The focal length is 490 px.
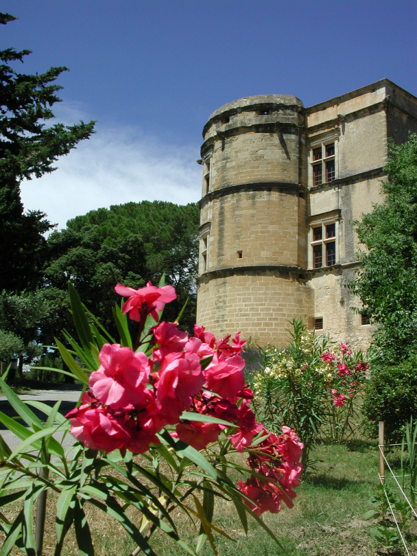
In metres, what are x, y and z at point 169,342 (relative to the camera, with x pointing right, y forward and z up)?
(-0.11, 1.36, -0.18)

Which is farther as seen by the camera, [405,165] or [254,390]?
[405,165]

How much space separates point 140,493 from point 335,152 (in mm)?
18586

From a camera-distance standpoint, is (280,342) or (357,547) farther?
(280,342)

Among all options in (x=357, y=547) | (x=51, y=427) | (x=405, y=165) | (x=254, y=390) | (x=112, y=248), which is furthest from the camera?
(x=112, y=248)

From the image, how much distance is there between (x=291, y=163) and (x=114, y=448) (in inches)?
734

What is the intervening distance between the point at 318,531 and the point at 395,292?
20.4ft

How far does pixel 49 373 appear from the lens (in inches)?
1075

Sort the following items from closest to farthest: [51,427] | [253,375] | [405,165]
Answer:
[51,427] < [253,375] < [405,165]

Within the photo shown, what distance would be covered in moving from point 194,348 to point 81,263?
27472 mm

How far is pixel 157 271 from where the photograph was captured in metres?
31.3

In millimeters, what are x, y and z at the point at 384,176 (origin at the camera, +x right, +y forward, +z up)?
(5941, 16688, 3416)

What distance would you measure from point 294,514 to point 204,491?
344 centimetres

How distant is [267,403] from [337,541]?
109 inches

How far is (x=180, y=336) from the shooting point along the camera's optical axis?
140cm

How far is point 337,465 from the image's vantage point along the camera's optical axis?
274 inches

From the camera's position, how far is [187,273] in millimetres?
32688

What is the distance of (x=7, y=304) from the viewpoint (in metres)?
17.8

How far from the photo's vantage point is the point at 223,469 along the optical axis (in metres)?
1.95

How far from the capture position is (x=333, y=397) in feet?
24.9

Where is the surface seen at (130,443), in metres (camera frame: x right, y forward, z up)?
(-0.19, 1.22, -0.41)

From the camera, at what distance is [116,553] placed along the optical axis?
3.74m

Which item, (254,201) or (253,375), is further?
(254,201)
